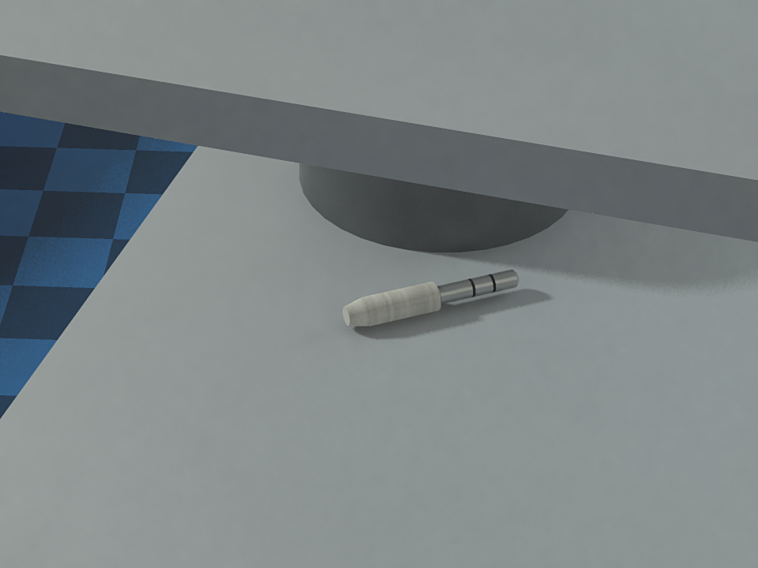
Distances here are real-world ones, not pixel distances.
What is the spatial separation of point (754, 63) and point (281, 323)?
0.853 feet

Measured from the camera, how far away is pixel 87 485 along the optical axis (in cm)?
61.0

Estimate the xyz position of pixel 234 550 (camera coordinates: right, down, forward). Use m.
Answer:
(-0.042, 0.077, 0.588)

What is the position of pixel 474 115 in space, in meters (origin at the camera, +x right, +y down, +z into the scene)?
(0.020, -0.036, 0.433)

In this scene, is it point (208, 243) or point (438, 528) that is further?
point (208, 243)

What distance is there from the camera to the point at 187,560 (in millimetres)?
584

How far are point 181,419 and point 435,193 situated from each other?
12.6 centimetres

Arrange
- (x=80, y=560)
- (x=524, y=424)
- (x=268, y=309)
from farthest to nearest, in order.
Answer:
(x=268, y=309)
(x=524, y=424)
(x=80, y=560)

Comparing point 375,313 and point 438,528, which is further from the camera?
point 375,313

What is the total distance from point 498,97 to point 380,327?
9.61 inches

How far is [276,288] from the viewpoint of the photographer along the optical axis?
2.277 feet

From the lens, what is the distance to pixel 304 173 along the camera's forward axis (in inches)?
29.00

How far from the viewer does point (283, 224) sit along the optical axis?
0.726 m

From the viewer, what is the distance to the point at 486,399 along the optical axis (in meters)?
0.646

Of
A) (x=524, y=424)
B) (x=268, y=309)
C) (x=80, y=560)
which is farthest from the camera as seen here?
(x=268, y=309)

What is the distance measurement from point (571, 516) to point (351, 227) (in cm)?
16.3

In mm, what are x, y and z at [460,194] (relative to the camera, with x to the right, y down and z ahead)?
(28, -31, 699)

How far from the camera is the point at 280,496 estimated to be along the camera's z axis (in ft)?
1.991

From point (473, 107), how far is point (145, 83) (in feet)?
0.237

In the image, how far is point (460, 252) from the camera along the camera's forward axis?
0.713 m

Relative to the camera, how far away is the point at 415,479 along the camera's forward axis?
2.014ft

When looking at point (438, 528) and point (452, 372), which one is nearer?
point (438, 528)

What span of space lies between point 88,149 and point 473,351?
207mm
